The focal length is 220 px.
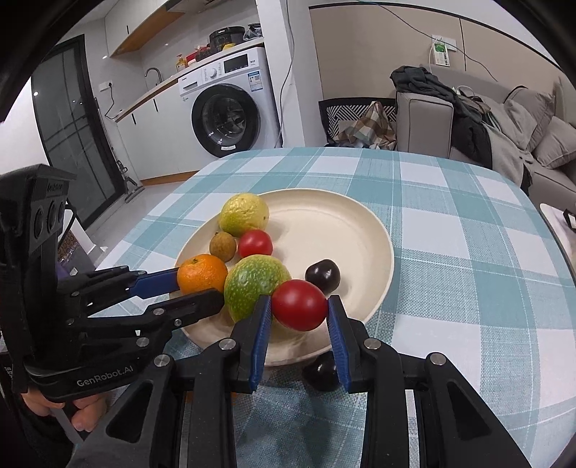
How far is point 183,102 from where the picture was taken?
102.5cm

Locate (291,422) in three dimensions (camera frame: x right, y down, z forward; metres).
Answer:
(-0.005, 0.109, 0.108)

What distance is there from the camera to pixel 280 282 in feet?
0.46

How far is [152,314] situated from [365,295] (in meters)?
0.14

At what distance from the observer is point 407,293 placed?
16.3 centimetres

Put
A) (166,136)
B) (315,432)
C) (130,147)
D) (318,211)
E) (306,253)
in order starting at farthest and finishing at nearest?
(130,147) → (166,136) → (318,211) → (306,253) → (315,432)

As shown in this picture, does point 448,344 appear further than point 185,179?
No

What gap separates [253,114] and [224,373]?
3.940 feet

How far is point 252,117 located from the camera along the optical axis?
0.99 m

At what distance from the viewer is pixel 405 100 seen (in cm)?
65.2

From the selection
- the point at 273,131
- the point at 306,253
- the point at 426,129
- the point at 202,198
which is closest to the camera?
the point at 306,253

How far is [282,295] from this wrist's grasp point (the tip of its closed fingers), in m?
0.02

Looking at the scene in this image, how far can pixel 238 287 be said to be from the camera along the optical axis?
13.3 cm

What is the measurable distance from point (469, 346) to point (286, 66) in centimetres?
120.7

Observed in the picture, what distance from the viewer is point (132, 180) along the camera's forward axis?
1771mm

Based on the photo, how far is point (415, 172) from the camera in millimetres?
307

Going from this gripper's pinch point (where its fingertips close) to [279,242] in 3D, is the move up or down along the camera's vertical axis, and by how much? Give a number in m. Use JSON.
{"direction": "up", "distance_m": 0.043}

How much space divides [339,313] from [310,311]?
0.054ft

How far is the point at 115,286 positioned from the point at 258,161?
14.60 inches

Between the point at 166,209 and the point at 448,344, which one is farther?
the point at 166,209

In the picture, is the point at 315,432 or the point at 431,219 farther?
the point at 431,219

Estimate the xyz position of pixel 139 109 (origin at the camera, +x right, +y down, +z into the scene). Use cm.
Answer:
(-133.8, -118.3, 121.1)

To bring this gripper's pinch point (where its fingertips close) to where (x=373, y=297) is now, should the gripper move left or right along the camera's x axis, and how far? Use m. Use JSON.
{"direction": "right", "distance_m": 0.050}

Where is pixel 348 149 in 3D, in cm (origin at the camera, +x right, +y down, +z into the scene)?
(10.1, -20.3, 40.8)

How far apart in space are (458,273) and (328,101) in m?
1.52

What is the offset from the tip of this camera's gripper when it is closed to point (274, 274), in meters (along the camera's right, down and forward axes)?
(-0.016, -0.020, 0.009)

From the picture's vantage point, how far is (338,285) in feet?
0.58
